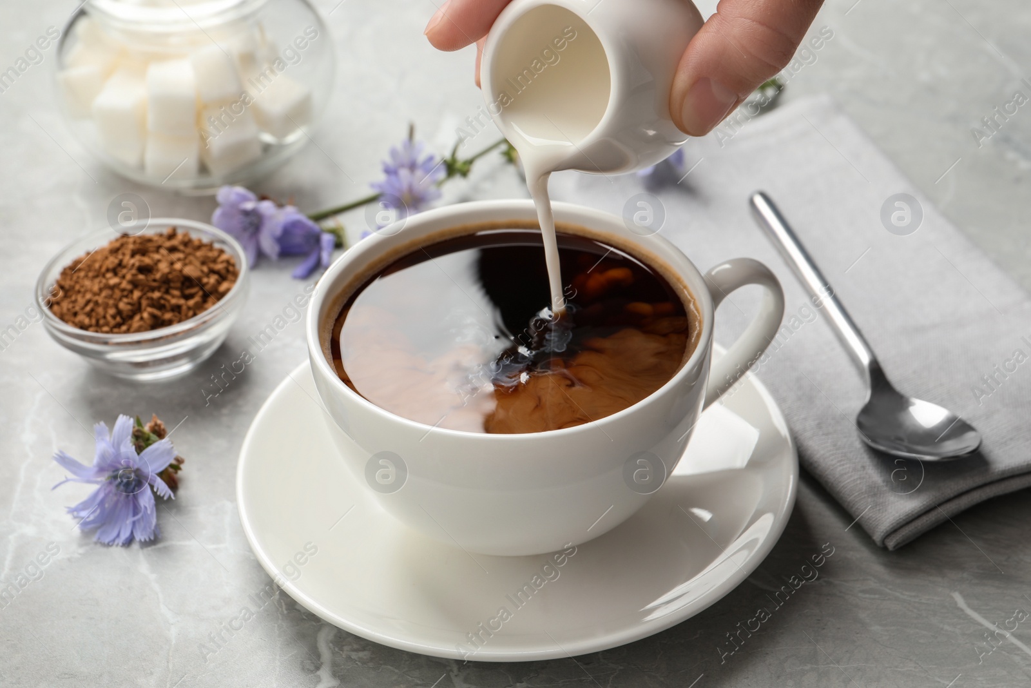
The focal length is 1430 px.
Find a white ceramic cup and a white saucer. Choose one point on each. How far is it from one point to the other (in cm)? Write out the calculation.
White ceramic cup: pixel (529, 464), depth ≈ 34.9 cm
White saucer: pixel (475, 590), depth ≈ 37.3 cm
Difference across the image ≈ 3.7 cm
Depth difference = 37.3 - 34.9 = 2.4 cm
Straight-line distance = sqrt(difference across the image^2 + depth difference^2) = sqrt(3.7^2 + 2.4^2) = 4.4 cm
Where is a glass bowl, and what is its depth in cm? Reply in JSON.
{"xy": [162, 340], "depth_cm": 44.9}
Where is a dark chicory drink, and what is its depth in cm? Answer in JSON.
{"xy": [508, 334], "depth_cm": 39.6}
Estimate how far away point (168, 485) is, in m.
0.424
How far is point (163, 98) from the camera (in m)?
0.508
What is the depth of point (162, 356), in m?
0.455
